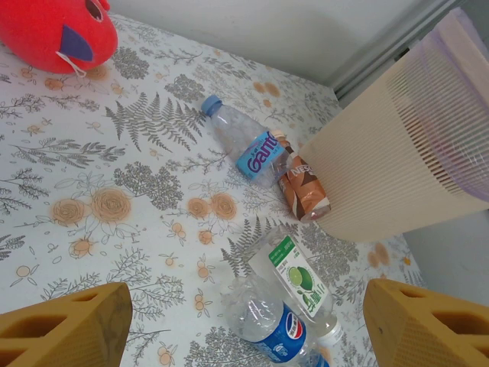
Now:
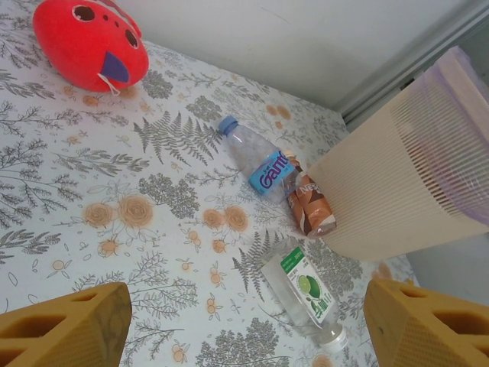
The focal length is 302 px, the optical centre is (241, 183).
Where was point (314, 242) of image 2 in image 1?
[308, 226]
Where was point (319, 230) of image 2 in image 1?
[313, 214]
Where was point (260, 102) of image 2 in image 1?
[247, 79]
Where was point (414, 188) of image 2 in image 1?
[413, 166]
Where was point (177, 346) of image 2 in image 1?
[163, 349]
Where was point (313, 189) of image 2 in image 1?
[305, 170]
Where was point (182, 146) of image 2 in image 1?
[161, 130]
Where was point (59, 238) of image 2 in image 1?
[22, 240]
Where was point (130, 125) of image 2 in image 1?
[101, 109]
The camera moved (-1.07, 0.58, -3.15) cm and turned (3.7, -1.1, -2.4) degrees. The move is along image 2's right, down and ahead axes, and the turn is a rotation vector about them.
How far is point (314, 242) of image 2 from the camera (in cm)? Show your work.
In image 1: (308, 226)
Lens distortion: small
Without the rotation = (308, 226) rotated by (-3.7, 1.1, 2.4) degrees = (313, 249)
Disparity in y = 249 - 242 = 7 px, too small to triangulate
Depth by eye ≈ 52.1 cm
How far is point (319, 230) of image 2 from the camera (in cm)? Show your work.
In image 1: (313, 214)
Lens distortion: small
Without the rotation = (313, 214) rotated by (-3.7, 1.1, 2.4) degrees = (318, 237)
Disparity in y = 237 - 230 = 7 px, too small to triangulate
Depth by eye ≈ 47.9 cm
